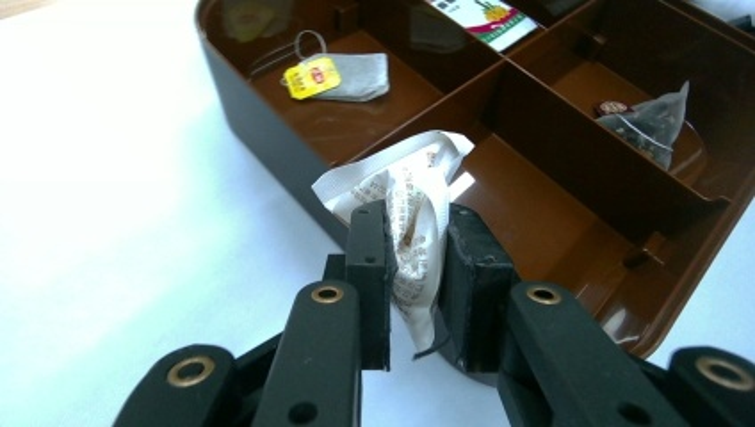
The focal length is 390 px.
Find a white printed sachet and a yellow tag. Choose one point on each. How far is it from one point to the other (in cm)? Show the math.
White printed sachet: at (405, 175), depth: about 10.8 cm
Yellow tag: at (312, 77), depth: about 24.4 cm
Difference in the image plane: about 9.0 cm
Depth difference = 24.4 - 10.8 = 13.6 cm
Distance = sqrt(difference in the image plane^2 + depth difference^2) = sqrt(9.0^2 + 13.6^2) = 16.3 cm
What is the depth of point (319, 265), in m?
0.20
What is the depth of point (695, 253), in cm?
15.3
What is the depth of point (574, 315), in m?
0.07
